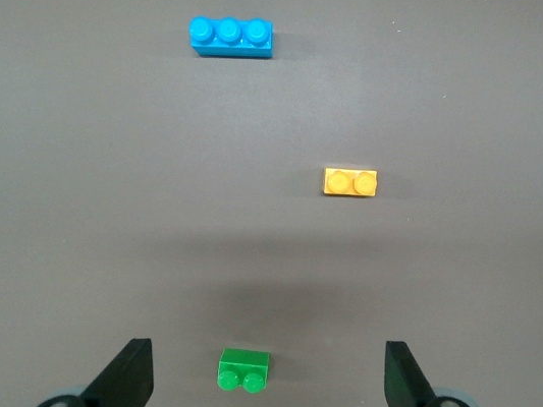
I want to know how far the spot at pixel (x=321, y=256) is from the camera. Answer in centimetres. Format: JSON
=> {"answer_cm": 52.4}
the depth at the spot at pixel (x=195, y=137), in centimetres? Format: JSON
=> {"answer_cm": 51.1}
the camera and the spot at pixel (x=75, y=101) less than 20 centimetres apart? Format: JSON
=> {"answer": false}
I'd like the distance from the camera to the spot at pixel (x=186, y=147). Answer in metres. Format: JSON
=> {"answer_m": 0.513}
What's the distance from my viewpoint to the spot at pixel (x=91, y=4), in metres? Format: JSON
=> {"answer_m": 0.496}
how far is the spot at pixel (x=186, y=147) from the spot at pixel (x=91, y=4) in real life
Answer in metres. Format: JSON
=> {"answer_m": 0.208}
